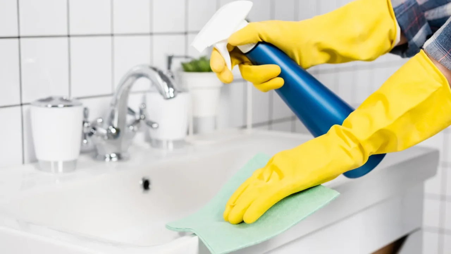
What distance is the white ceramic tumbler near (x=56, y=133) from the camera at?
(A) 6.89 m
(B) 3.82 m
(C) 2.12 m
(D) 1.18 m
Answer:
D
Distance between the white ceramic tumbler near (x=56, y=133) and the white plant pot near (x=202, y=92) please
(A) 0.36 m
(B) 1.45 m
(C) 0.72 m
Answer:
A
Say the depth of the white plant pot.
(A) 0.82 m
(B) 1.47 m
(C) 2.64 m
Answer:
B
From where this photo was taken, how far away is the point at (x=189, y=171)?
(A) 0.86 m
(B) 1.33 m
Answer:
B
